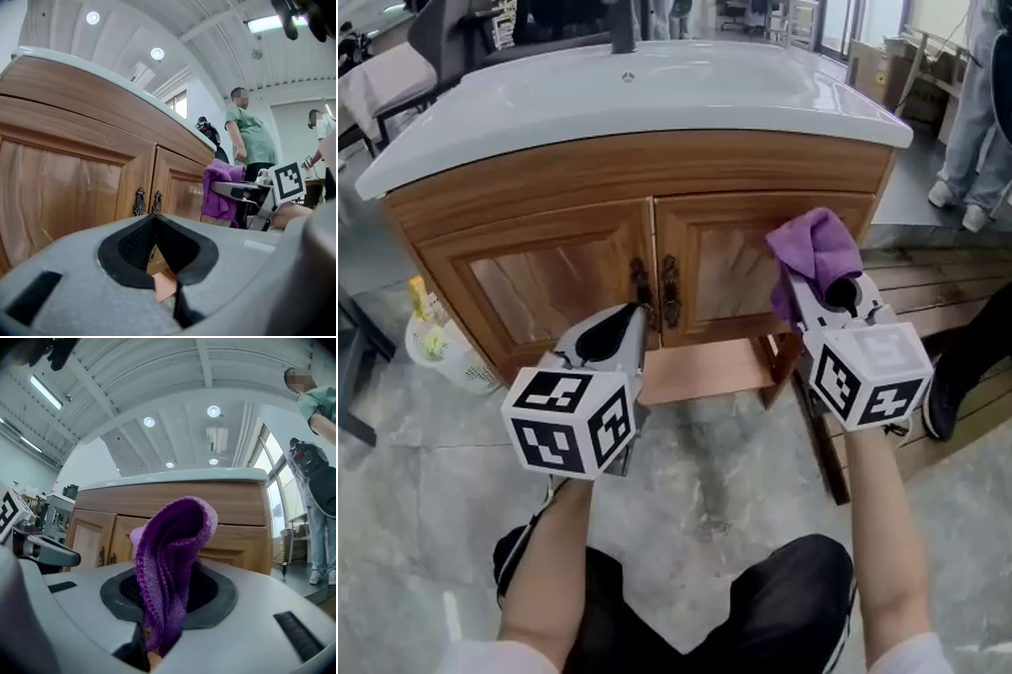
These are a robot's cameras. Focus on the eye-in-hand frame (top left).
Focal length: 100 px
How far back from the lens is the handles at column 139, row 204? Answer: 140 millimetres
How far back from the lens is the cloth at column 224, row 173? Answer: 204 millimetres
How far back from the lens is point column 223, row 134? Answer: 2278 millimetres
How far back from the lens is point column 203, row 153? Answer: 312 millimetres
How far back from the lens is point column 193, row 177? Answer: 266 millimetres
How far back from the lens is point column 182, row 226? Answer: 81 millimetres
